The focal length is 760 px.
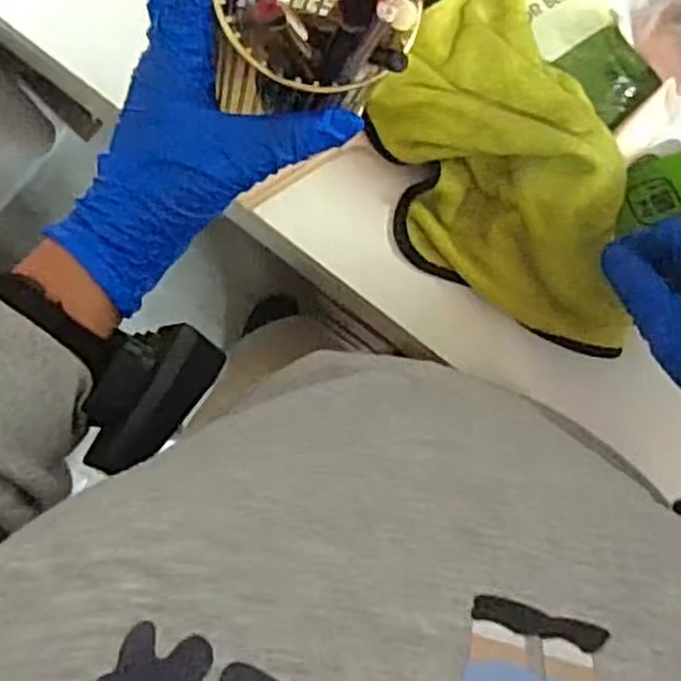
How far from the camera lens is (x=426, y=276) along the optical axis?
48.2cm

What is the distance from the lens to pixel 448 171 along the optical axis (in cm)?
46.8

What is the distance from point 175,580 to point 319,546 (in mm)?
34

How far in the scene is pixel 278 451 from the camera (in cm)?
24.0

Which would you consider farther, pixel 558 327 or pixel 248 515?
pixel 558 327

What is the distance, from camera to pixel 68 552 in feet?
0.616

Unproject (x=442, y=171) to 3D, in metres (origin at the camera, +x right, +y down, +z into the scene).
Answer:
(0.065, -0.108, 0.468)

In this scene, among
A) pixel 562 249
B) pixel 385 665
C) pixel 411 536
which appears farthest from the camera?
pixel 562 249

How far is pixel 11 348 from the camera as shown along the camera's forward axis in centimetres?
30.5

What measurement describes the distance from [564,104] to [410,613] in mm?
352

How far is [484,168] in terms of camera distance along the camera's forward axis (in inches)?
18.00

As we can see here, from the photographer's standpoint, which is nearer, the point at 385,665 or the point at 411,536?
the point at 385,665

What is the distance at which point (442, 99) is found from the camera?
44.1 centimetres

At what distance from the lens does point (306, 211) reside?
0.486 m

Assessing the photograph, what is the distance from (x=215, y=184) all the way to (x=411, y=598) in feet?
0.655

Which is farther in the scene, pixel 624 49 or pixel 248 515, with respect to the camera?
pixel 624 49

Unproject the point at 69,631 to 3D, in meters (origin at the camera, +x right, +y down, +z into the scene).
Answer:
(-0.057, 0.061, 0.170)

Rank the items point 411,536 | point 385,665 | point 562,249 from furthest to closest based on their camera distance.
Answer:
point 562,249, point 411,536, point 385,665

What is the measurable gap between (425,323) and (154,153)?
226 millimetres

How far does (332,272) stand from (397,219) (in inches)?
2.12

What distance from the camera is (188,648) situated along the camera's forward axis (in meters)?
0.166

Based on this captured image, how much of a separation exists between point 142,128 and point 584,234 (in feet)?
0.858

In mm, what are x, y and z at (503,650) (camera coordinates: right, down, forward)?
(37, 68, 174)
